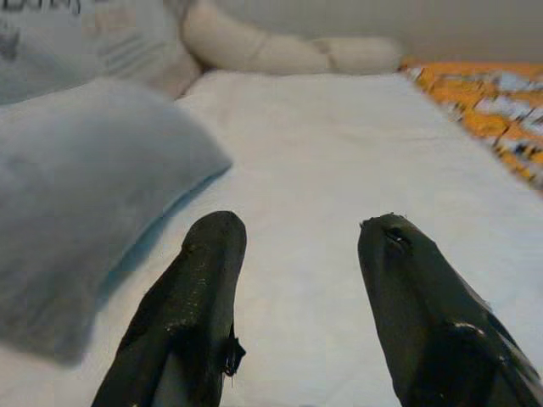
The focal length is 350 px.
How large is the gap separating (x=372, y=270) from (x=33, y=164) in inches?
13.71

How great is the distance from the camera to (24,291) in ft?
0.97

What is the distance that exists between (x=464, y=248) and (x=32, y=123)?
52.9 cm

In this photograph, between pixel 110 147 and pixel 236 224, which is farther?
pixel 110 147

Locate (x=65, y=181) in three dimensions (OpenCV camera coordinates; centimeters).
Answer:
(-20.2, -2.4, 33.3)

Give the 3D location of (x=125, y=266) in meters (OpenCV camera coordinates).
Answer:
(-0.179, 0.073, 0.415)

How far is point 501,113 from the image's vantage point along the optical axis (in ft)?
2.75

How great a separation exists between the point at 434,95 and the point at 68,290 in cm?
97.2

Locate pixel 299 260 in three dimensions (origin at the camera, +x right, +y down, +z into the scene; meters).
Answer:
(0.030, 0.068, 0.431)

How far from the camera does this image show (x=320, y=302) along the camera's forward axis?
380 millimetres

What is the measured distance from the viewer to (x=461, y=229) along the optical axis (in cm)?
49.0

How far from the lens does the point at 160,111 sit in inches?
18.45

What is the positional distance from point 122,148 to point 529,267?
511 millimetres

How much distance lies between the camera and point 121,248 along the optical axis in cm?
37.3

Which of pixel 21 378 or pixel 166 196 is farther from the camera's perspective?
pixel 166 196

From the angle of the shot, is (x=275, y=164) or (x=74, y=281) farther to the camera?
(x=275, y=164)

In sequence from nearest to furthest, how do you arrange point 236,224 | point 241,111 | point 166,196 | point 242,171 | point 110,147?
point 236,224, point 110,147, point 166,196, point 242,171, point 241,111

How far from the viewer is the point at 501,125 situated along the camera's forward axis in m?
0.78

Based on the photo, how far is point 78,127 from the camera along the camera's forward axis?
37.0 cm

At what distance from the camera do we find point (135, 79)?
30.31 inches

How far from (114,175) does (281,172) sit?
0.976 ft

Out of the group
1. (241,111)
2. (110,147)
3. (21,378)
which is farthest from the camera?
(241,111)

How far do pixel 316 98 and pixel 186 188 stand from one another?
559 millimetres
